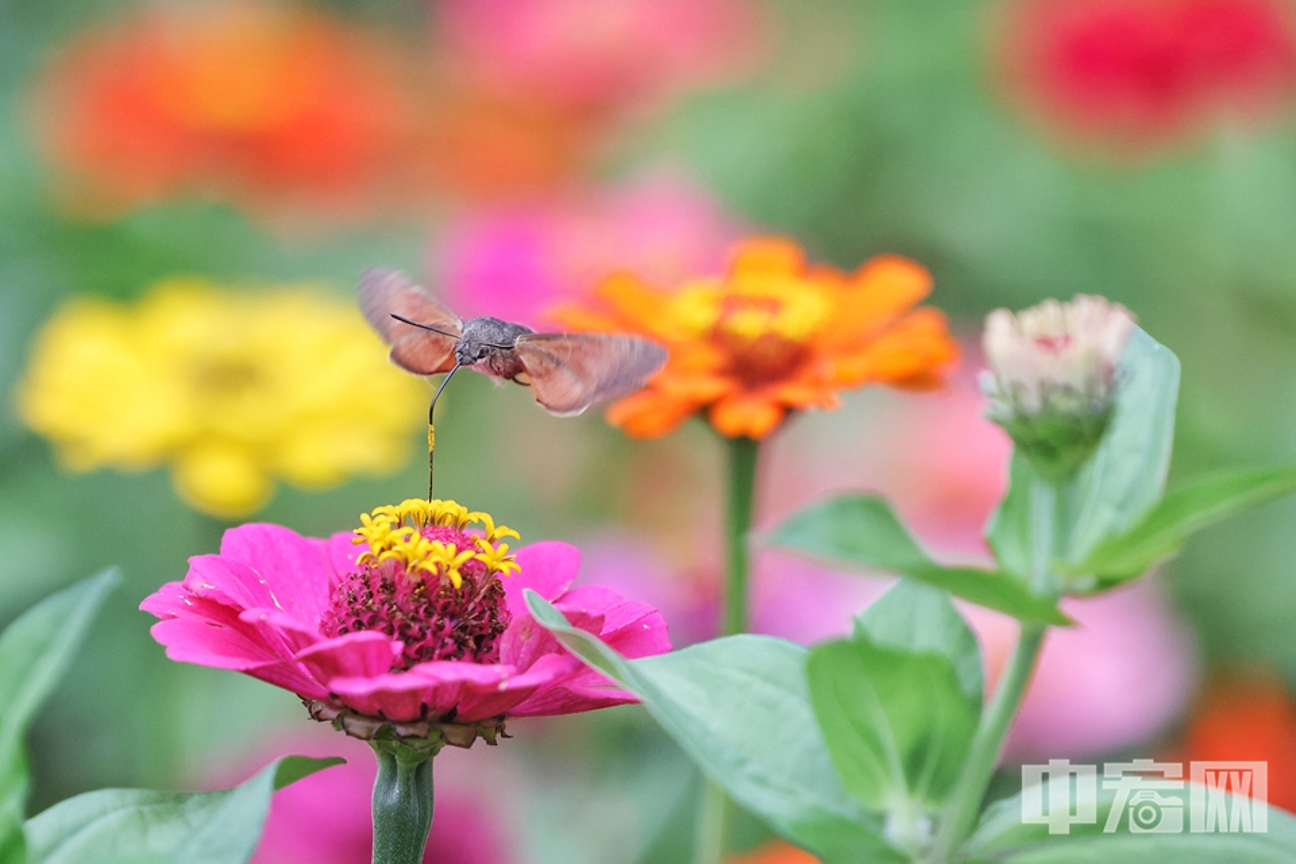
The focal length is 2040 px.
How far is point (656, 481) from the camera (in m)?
0.466
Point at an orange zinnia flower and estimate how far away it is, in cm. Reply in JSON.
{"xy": [772, 339], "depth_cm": 29.7}
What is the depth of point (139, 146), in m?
0.530
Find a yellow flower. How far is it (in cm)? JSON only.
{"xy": [219, 392], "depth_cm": 38.5}
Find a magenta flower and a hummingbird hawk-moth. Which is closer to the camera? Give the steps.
Magenta flower: pixel (400, 621), depth ≈ 21.9 cm
Hummingbird hawk-moth: pixel (504, 348), depth ≈ 26.5 cm
Comparison: 21.9 < 26.5
Closer to the camera: magenta flower
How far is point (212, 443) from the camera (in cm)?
37.3
